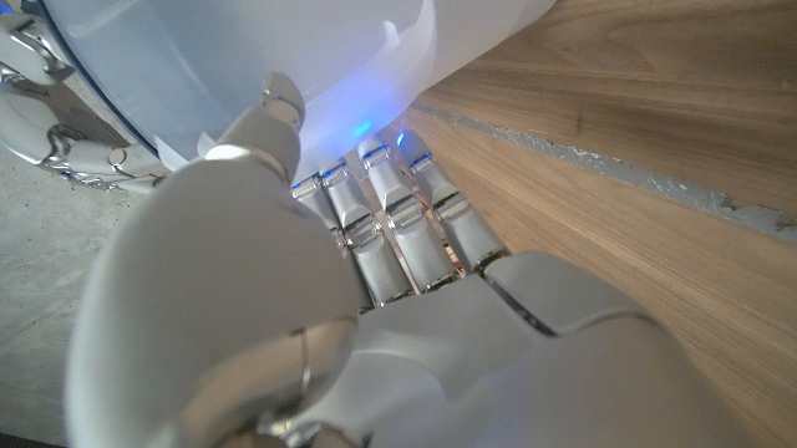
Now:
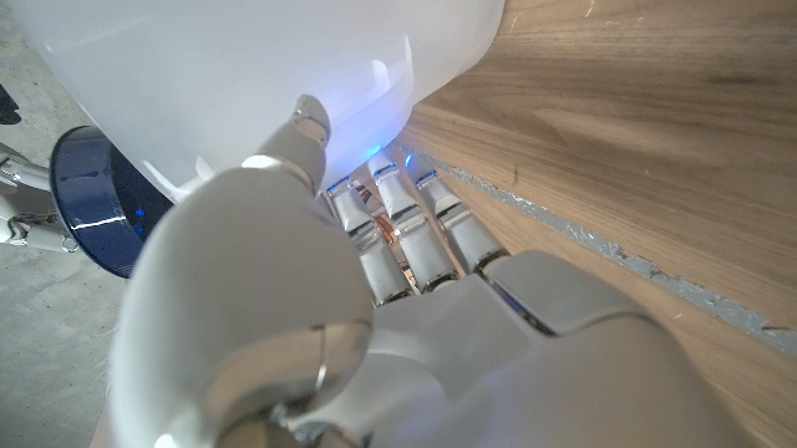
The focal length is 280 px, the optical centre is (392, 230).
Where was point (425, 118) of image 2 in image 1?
[464, 74]
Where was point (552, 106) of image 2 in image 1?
[637, 20]
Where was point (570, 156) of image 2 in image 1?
[660, 84]
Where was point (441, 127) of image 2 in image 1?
[484, 81]
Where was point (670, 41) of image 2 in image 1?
out of view
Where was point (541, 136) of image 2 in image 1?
[617, 65]
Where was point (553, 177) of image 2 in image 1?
[632, 117]
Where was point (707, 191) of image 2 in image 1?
out of view
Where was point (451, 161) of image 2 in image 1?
[496, 120]
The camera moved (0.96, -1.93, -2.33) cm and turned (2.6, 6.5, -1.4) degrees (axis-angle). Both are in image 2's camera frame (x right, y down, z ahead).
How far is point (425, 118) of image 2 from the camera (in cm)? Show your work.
Match in image 1: (464, 74)
Lens distortion: small, but non-square pixels can throw off triangulation
Depth ≈ 40.2 cm
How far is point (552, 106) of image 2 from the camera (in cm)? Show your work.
Match in image 1: (637, 20)
Lens distortion: small, but non-square pixels can throw off triangulation
Depth ≈ 22.4 cm
